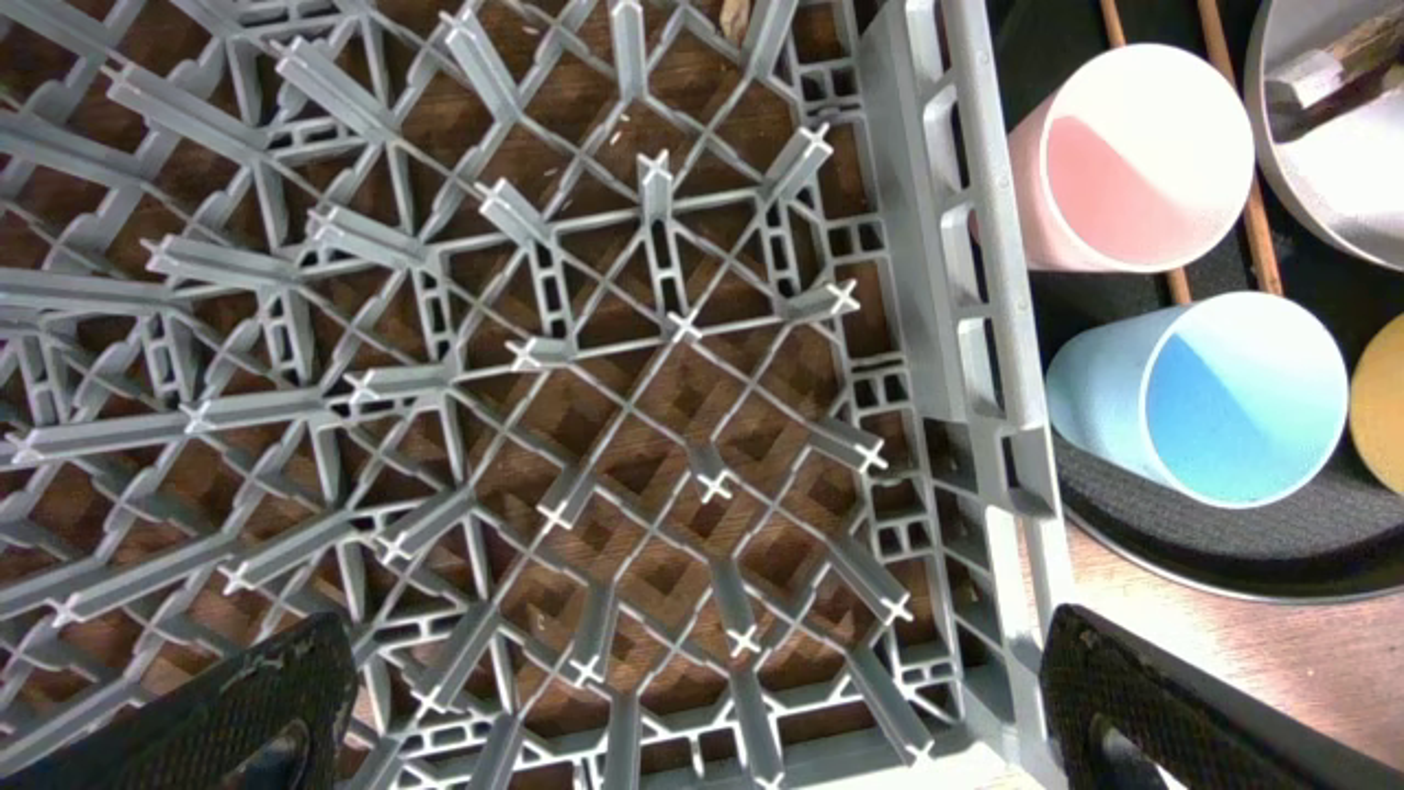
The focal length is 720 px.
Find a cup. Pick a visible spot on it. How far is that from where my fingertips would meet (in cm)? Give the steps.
Where the fingertips would meet: pixel (696, 648), depth: about 9.5 cm
Cup: pixel (1196, 387), depth: about 29.7 cm
Ahead = object depth - fingertip depth = 29.7 - 9.5 = 20.2 cm
Right of the fingertips: about 20.8 cm
Down from the fingertips: about -3.8 cm
Distance = sqrt(ahead^2 + right^2 + down^2) = sqrt(20.2^2 + 20.8^2 + (-3.8)^2) = 29.2 cm
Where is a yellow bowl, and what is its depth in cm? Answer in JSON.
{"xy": [1367, 391], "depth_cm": 32.4}
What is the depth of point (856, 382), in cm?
32.0
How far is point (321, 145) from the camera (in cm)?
29.5
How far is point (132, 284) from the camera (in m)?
0.282
